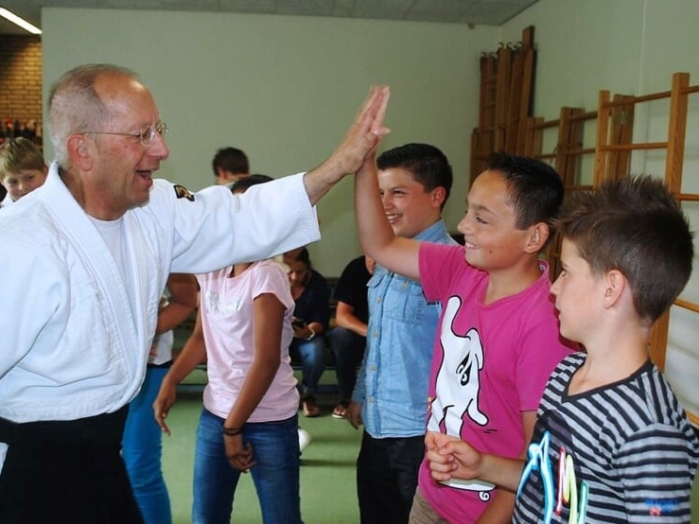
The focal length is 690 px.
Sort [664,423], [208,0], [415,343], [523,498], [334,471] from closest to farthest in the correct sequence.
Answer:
1. [664,423]
2. [523,498]
3. [415,343]
4. [334,471]
5. [208,0]

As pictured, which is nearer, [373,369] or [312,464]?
[373,369]

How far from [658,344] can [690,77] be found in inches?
71.1

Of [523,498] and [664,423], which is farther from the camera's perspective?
[523,498]

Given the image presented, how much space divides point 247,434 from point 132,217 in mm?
955

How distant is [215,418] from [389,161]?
3.36 ft

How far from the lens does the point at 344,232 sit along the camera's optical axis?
8.52 metres

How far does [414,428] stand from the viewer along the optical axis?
2046 millimetres

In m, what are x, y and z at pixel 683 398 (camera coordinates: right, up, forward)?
(2.27, -0.93, 4.69)

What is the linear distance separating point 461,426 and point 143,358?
2.43 feet

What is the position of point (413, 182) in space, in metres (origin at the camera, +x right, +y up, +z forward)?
(0.21, 0.26, 2.22)

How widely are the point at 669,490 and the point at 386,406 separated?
1.08 meters

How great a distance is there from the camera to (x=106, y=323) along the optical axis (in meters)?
1.38

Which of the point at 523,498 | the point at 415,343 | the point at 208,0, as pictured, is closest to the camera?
the point at 523,498

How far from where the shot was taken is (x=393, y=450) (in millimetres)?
2055

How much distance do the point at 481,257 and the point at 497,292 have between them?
10 cm

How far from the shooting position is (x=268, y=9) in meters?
8.08

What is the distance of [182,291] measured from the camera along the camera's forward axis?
2.72 meters

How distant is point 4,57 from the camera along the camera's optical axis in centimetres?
1017

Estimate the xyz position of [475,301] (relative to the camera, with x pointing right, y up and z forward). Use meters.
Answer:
(0.31, -0.10, 1.70)

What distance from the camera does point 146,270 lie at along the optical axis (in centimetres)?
153

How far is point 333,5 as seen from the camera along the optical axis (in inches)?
306
